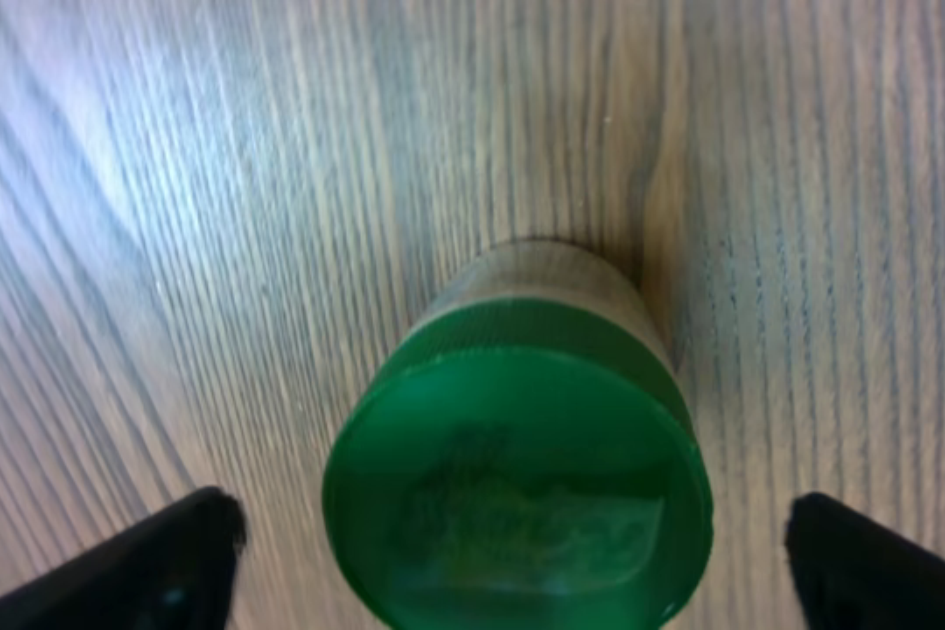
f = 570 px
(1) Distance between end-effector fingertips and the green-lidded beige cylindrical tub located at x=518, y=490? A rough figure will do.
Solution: 8 millimetres.
